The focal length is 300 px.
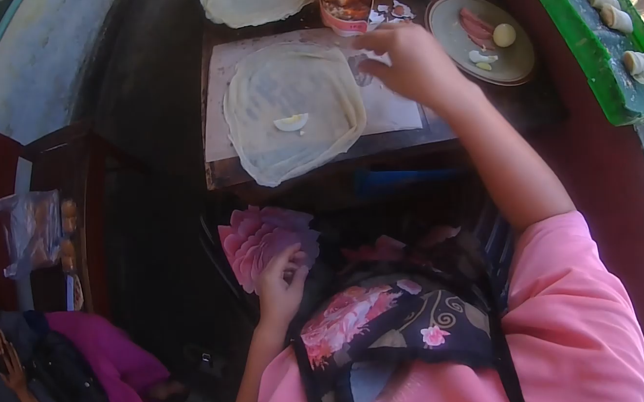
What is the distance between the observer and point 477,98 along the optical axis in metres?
0.26

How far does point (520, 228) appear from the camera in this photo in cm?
30.1

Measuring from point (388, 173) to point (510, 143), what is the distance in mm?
366

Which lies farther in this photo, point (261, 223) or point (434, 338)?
point (261, 223)

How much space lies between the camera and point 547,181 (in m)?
0.26

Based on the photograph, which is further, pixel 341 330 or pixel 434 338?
pixel 341 330

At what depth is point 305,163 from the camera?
1.228 ft

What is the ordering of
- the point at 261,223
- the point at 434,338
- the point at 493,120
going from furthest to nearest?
the point at 261,223
the point at 493,120
the point at 434,338

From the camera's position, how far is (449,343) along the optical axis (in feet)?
0.70

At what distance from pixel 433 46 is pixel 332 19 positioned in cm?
20.1

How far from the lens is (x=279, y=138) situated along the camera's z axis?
0.38m

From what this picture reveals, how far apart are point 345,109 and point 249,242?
0.29m

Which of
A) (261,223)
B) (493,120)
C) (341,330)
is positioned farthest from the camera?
(261,223)

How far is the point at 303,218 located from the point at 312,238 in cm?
5.0

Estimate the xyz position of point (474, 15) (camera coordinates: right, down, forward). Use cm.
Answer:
(25.2, -32.9, 40.1)

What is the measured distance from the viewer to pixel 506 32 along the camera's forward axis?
1.241 feet

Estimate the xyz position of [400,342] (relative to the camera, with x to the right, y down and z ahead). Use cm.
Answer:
(6.2, 12.1, 22.7)

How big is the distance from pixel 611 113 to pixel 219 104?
1.713 feet

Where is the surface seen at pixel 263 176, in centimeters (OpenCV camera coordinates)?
(-7.4, -3.0, 36.9)

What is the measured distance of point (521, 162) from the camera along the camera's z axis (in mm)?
261

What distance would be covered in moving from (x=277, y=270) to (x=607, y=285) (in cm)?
40.4

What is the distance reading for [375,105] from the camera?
1.272 ft
